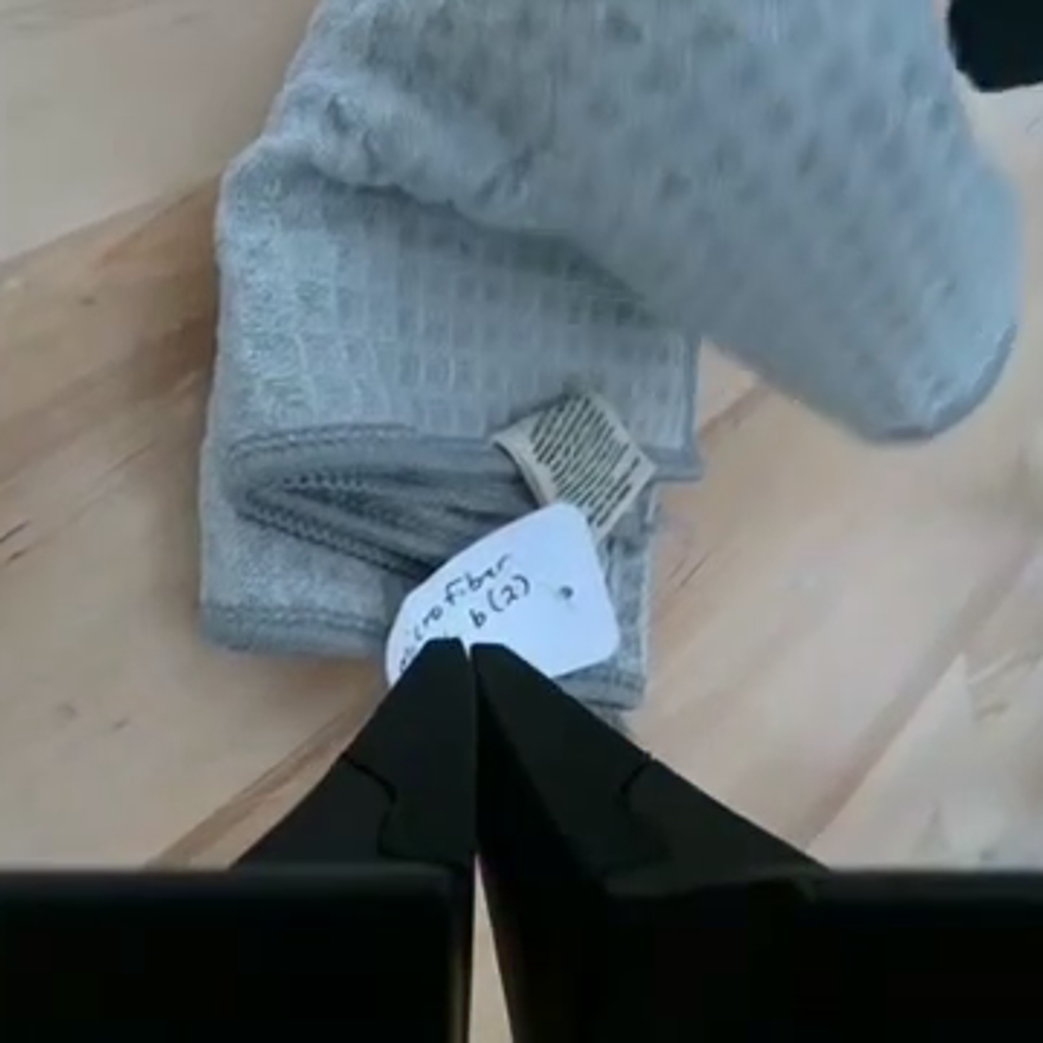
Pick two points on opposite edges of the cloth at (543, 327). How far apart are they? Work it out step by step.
Real span ≈ 12.0 cm
Edge pixels: (221, 327), (1015, 327)
Span in the image = 1015 - 221 = 794 px
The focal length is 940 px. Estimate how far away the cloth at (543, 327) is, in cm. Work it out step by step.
Distance = focal length × real span / span in the image = 940 × 12.0 / 794 = 14.2 cm
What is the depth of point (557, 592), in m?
0.16
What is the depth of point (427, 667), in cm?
9.8
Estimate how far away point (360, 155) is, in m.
0.14
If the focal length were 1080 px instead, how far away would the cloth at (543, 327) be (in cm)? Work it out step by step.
Distance = focal length × real span / span in the image = 1080 × 12.0 / 794 = 16.3 cm
